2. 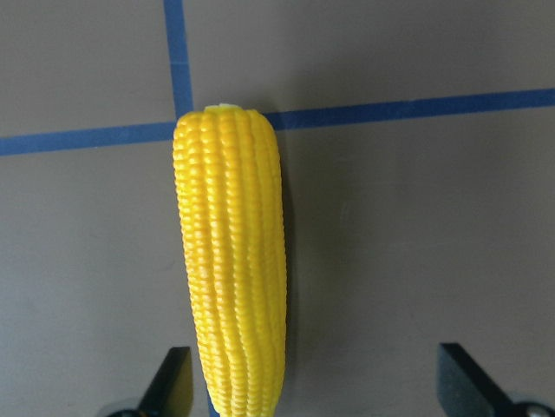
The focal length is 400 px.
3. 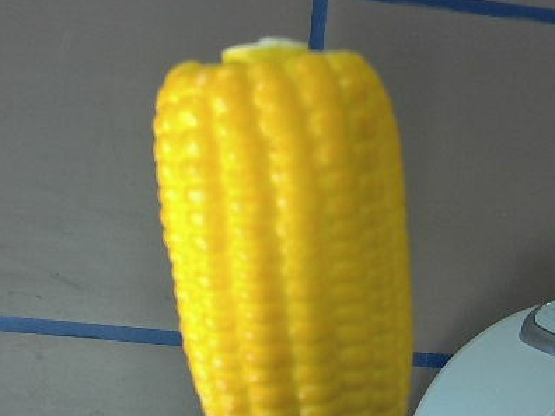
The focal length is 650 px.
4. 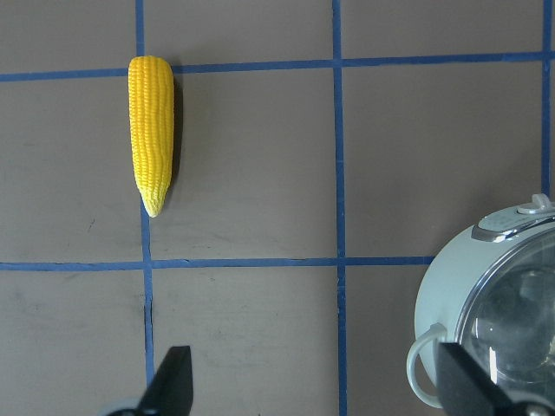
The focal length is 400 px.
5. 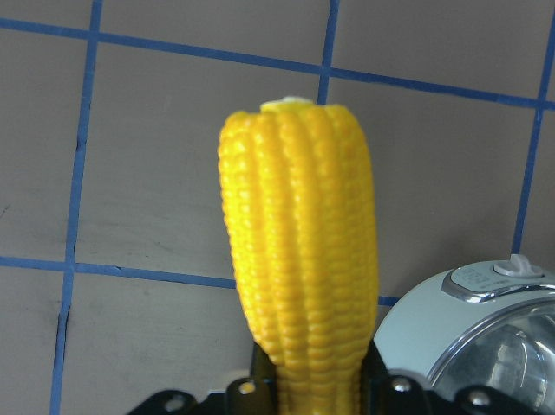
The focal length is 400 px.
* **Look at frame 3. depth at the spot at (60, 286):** 416 millimetres
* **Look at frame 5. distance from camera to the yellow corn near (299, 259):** 116 millimetres
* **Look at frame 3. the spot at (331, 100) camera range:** 114 millimetres
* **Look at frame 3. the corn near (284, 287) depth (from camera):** 117 millimetres
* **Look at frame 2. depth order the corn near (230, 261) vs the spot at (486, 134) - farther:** the spot at (486, 134)
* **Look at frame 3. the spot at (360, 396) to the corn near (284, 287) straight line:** 27 millimetres
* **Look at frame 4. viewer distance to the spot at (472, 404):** 118 millimetres
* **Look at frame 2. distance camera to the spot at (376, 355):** 234 millimetres
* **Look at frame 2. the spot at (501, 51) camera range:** 216 millimetres
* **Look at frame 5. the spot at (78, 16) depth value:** 402 millimetres
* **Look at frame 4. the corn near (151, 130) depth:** 451 millimetres
